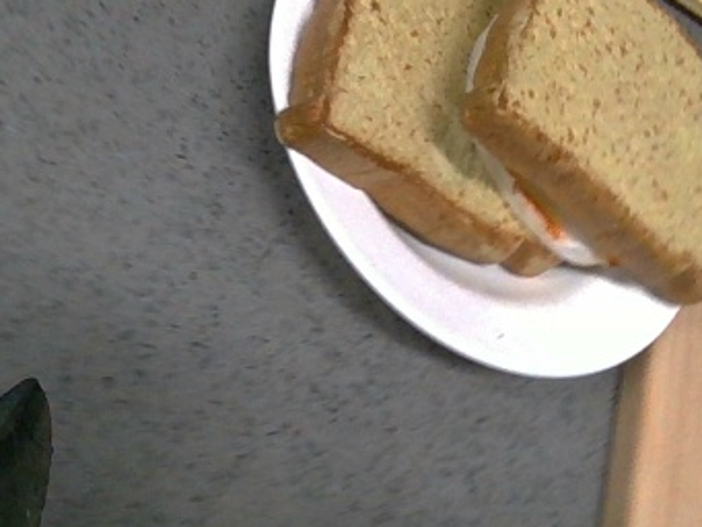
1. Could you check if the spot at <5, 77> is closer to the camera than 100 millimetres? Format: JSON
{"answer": false}
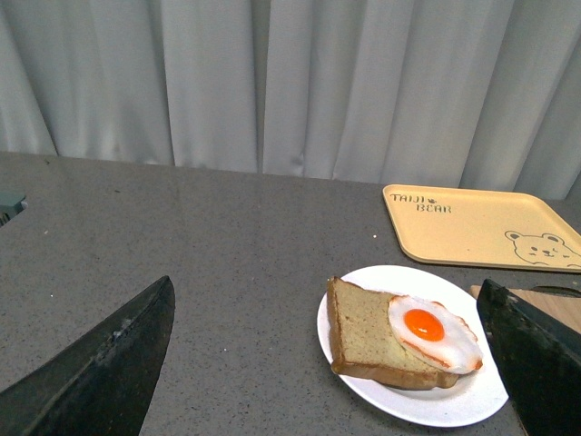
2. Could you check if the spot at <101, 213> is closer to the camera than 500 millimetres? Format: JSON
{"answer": false}
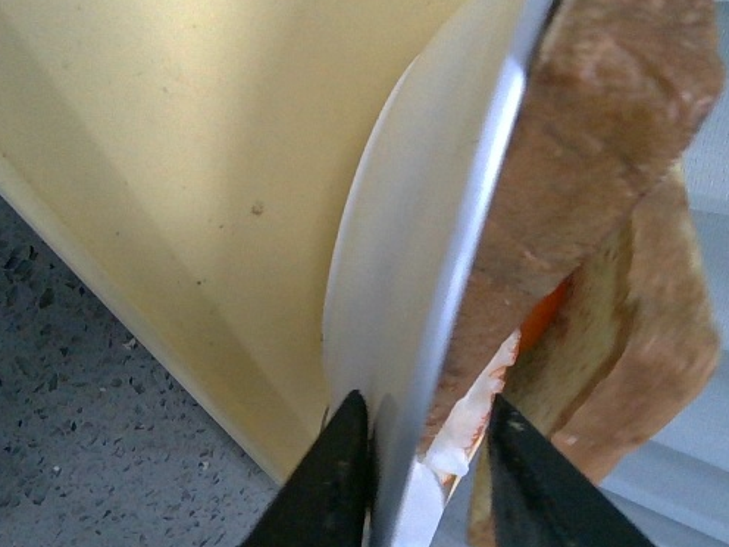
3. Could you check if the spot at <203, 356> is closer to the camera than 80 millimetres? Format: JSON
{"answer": false}
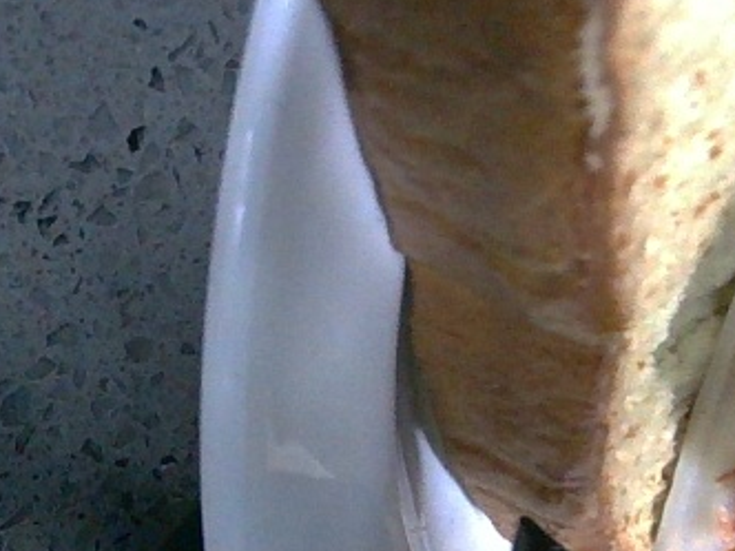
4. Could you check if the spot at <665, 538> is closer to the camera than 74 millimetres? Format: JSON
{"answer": false}
